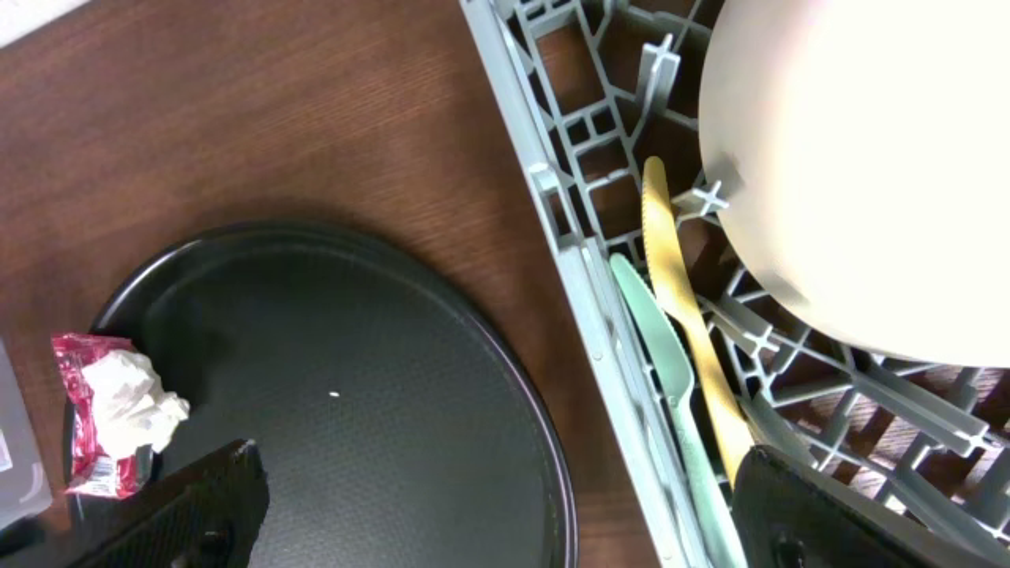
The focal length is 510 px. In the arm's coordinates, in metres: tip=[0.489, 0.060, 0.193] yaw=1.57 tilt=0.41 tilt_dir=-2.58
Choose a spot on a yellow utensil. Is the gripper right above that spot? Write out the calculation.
Yellow utensil: at (665, 259)
Going straight down, the gripper lands at: (582, 317)
Error right in the image ≈ 0.041 m
Error up in the image ≈ 0.033 m
Image right, in the arm's axes = (cos(yaw), sin(yaw)) = (cos(1.57), sin(1.57)) = (0.001, 1.000)
Image up, in the arm's axes = (-sin(yaw), cos(yaw)) = (-1.000, 0.001)
Move = error right × image right + error up × image up = 0.041 × (0.001, 1.000) + 0.033 × (-1.000, 0.001) = (-0.033, 0.041) m
Goal = tip + move = (0.489, 0.060) + (-0.033, 0.041) = (0.456, 0.101) m
Length of the move = √((-0.033)² + 0.041²) = 0.053 m
Lined up (within 0.02 m)? 0.053 ≥ 0.02, so no
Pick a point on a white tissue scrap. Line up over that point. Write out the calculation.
White tissue scrap: at (138, 412)
Going straight down, the gripper lands at: (582, 317)
Error right in the image ≈ -0.280 m
Error up in the image ≈ -0.069 m
Image right, in the arm's axes = (cos(yaw), sin(yaw)) = (cos(1.57), sin(1.57)) = (0.001, 1.000)
Image up, in the arm's axes = (-sin(yaw), cos(yaw)) = (-1.000, 0.001)
Move = error right × image right + error up × image up = -0.280 × (0.001, 1.000) + (-0.069) × (-1.000, 0.001) = (0.069, -0.280) m
Goal = tip + move = (0.489, 0.060) + (0.069, -0.280) = (0.558, -0.220) m
Length of the move = √(0.069² + (-0.280)²) = 0.288 m
Lined up before moving (within 0.02 m)? 0.288 ≥ 0.02, so no
